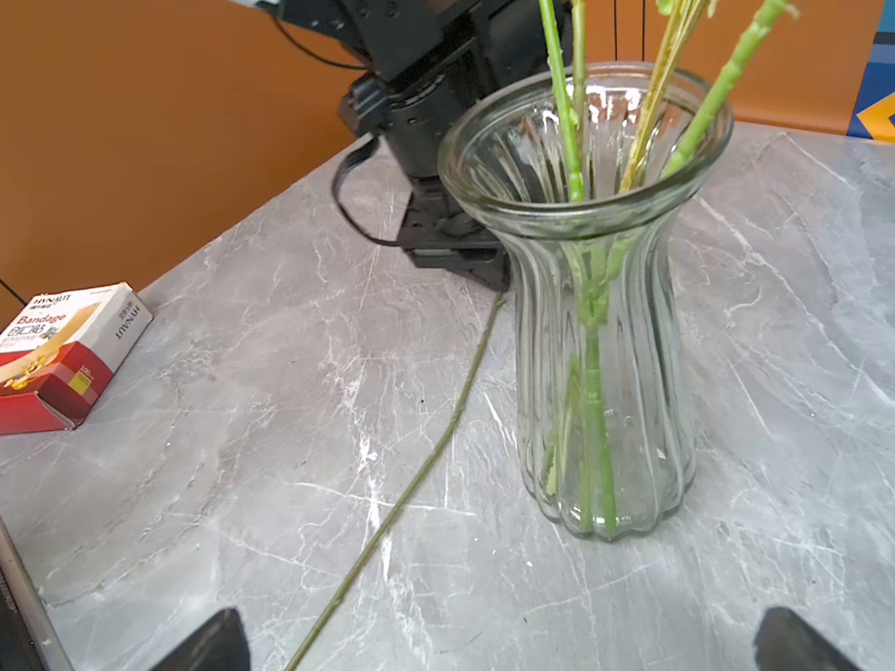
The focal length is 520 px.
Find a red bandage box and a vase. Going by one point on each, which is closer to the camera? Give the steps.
Red bandage box: at (37, 378), depth ≈ 43.2 cm
Vase: at (608, 435), depth ≈ 23.5 cm
Compare the depths: 23.5 < 43.2
Answer: vase
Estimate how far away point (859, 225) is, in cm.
43.3
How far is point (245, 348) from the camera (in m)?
0.477
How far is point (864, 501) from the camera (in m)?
0.288
